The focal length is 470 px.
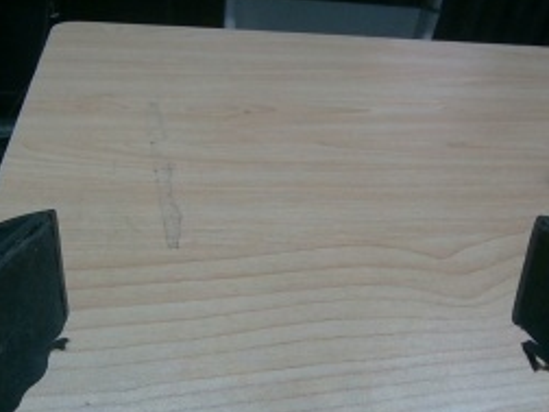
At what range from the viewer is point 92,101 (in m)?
0.309

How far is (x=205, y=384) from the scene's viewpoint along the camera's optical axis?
0.489 ft

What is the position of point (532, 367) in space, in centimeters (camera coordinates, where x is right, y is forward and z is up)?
(9.3, 17.4, -5.8)

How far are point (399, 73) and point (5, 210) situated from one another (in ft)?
1.172

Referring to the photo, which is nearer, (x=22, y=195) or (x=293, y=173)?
(x=22, y=195)

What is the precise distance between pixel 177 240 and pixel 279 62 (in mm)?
269

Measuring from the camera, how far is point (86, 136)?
270 mm

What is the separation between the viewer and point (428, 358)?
17.2 cm

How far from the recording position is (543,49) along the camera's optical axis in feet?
1.978

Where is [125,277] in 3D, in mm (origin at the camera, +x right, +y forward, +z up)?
(-59, 182, -28)

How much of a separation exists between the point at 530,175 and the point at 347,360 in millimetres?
207

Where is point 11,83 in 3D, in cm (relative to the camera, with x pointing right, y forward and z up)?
(-71.9, 125.4, 33.4)

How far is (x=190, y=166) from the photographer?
0.844 feet

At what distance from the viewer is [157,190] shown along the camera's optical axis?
235mm

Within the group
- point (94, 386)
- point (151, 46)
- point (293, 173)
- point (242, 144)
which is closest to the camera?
point (94, 386)

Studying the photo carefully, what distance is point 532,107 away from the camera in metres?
0.411

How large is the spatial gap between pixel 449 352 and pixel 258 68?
297 millimetres

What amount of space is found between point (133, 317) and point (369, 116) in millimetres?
242

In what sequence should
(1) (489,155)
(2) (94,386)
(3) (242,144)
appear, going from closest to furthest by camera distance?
(2) (94,386)
(3) (242,144)
(1) (489,155)

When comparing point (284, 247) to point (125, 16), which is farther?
point (125, 16)

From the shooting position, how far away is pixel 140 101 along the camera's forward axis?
31.9 cm

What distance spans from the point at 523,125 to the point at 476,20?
4.186 ft

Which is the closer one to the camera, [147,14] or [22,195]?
[22,195]
